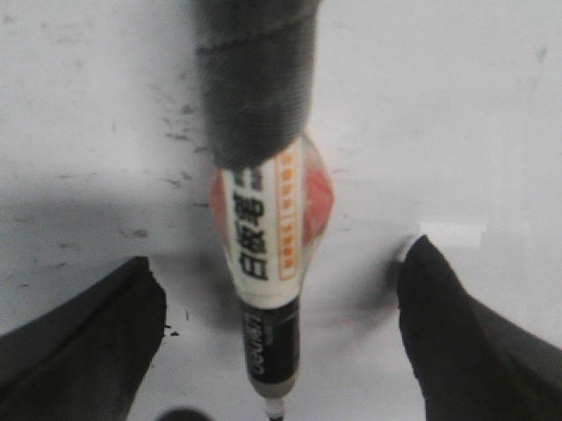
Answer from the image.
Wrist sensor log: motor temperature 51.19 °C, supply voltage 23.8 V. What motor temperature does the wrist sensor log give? 51.19 °C
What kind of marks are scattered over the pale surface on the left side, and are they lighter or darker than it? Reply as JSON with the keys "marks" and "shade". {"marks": "small smudges and specks", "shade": "darker"}
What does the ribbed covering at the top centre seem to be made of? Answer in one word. Fabric
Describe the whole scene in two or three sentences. A pen with a printed label points towards the bottom of the view, with a dark grey ribbed covering around its upper part and a red area showing behind the label. Behind it is a pale, smudged surface with shadows across it. Blurry black shapes, probably gripper fingers, come in from the lower left and lower right.
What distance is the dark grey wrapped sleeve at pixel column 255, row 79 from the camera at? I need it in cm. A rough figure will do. 7 cm
